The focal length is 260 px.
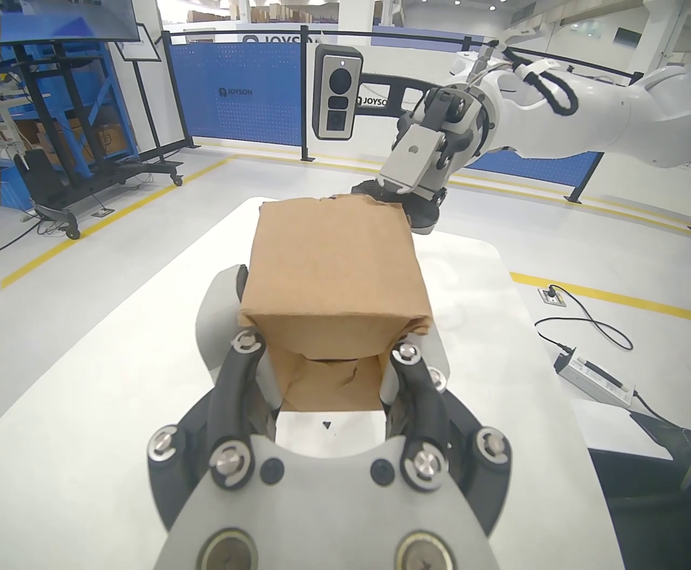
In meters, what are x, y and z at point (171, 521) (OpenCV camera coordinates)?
(-0.037, 0.054, 0.056)

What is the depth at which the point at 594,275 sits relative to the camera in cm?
154.6

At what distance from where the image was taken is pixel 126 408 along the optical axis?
0.247 m

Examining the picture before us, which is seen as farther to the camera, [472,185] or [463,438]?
[472,185]

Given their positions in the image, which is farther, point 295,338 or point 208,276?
point 208,276

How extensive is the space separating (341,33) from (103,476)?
3211 millimetres

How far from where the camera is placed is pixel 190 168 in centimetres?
255.3

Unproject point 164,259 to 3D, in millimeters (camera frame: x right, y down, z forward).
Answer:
(-920, -166, 1409)

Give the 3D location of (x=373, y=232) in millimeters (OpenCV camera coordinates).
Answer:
(19, -25, 112)

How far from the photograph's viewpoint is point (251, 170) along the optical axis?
260.6 cm

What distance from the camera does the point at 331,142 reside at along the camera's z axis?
2.821 metres

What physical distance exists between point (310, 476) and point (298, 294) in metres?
0.054

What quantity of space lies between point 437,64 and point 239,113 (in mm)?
2044

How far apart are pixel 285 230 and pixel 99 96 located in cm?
308.2

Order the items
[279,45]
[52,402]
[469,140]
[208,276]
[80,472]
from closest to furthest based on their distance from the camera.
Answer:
[469,140], [80,472], [52,402], [208,276], [279,45]

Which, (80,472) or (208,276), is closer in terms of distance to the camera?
(80,472)

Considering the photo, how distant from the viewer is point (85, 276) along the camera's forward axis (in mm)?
1271

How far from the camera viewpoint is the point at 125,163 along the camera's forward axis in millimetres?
2112

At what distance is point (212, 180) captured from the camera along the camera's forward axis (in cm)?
235.7

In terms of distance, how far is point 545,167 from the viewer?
8.136 ft

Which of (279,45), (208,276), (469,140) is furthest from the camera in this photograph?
(279,45)

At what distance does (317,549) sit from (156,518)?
232mm

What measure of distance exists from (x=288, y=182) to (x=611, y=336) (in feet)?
8.227
